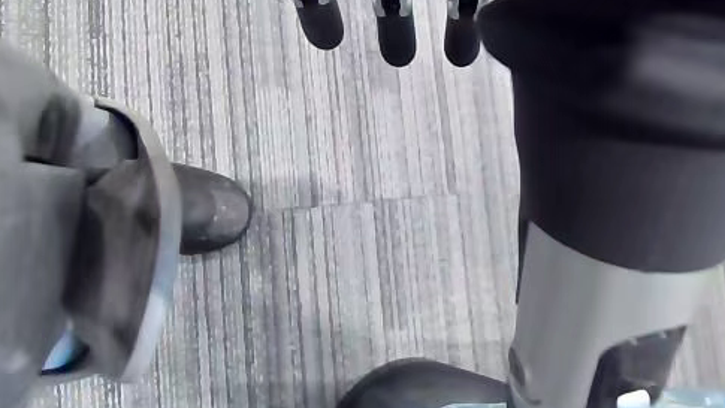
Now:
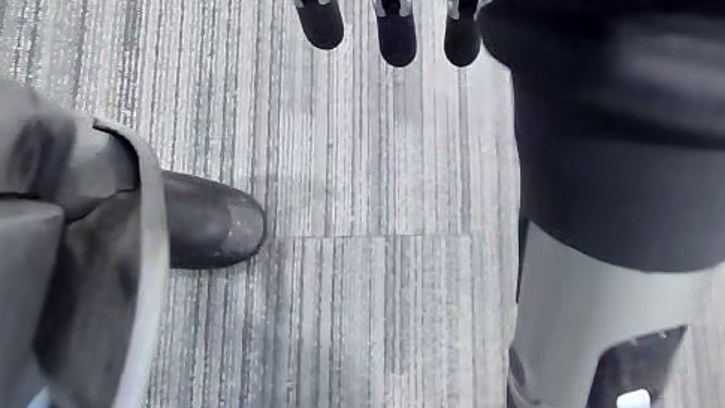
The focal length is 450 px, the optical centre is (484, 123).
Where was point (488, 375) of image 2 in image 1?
[485, 325]
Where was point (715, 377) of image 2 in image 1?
[707, 310]
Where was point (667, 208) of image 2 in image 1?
on the gripper
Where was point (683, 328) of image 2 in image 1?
on the gripper
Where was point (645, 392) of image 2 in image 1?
on the gripper
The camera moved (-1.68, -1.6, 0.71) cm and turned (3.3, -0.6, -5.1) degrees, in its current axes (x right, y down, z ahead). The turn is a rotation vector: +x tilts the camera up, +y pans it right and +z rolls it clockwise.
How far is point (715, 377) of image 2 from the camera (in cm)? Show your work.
In image 1: (707, 310)
Lens distortion: small
Without the rotation = (707, 310) rotated by (-3.3, 0.6, 5.1) degrees = (700, 362)
Disparity in x = 700 - 715 = -15 px
Pixels from centre = 700 - 484 = 216 px
Depth = (focal length * move right - pixels from centre * move ahead) / disparity = (450 * (-1.68) - 216 * 0.71) / (-15) = (-756 - 153.36) / (-15) = -909.36 / (-15) = 60.6 cm
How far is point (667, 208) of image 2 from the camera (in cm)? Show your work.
In image 1: it moves with the camera, so can't triangulate
Depth by eye ~ 6.4 cm
